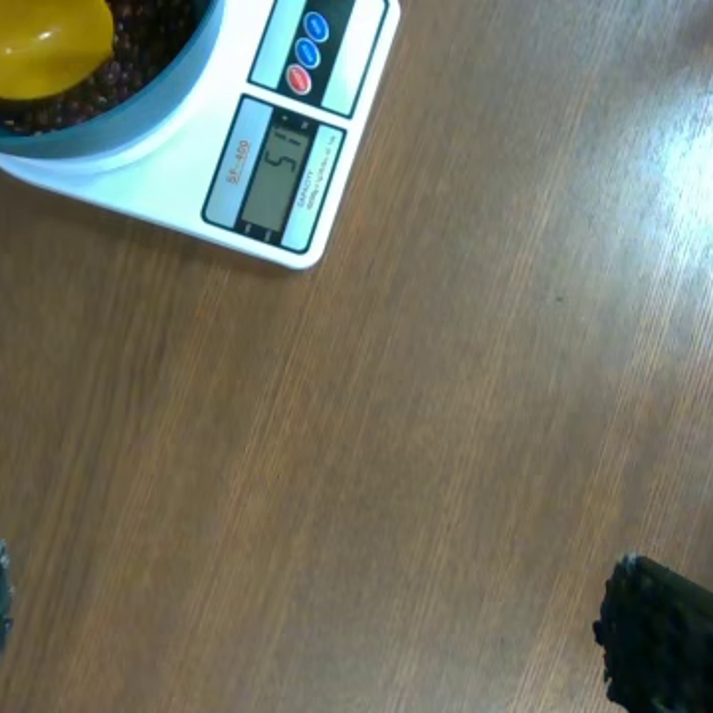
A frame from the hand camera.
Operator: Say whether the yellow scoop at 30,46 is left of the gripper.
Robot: yes
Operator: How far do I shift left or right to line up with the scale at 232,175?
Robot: Lining my fingers up with the scale at 232,175 takes a sideways move of 0.042 m to the left.
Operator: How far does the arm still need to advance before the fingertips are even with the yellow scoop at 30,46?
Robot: To be level with the yellow scoop at 30,46, the gripper must still advance 0.239 m.
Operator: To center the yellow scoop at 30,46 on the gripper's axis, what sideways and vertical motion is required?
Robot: To line the gripper up with the yellow scoop at 30,46 in its own frame, it should move 0.125 m to the left and 0.072 m up.
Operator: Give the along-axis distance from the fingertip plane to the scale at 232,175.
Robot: The scale at 232,175 lies ahead of the gripper tips, along the gripper axis, by 0.256 m.
